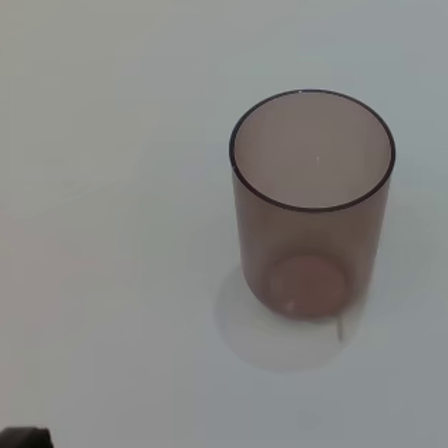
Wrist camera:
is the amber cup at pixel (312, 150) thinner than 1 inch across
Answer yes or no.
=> No
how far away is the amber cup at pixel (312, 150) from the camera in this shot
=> The depth is 0.37 metres.
